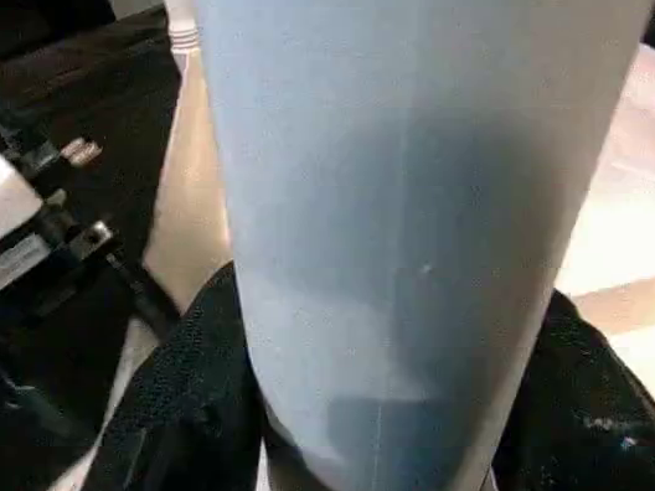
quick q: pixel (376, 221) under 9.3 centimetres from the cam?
yep
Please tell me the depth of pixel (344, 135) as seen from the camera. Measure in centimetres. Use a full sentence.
Relative to the camera, pixel (344, 135) sits at a depth of 4.7 centimetres.
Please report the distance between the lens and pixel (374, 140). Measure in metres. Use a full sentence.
In this image, the depth of pixel (374, 140) is roughly 0.046 metres.
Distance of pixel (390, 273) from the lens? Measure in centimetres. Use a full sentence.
Pixel (390, 273) lies at roughly 5.3 centimetres from the camera.
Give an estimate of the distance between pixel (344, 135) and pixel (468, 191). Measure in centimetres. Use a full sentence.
distance from pixel (344, 135) to pixel (468, 191) is roughly 1.3 centimetres
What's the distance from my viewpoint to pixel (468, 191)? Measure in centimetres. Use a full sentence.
Looking through the camera, pixel (468, 191) is about 4.8 centimetres away.
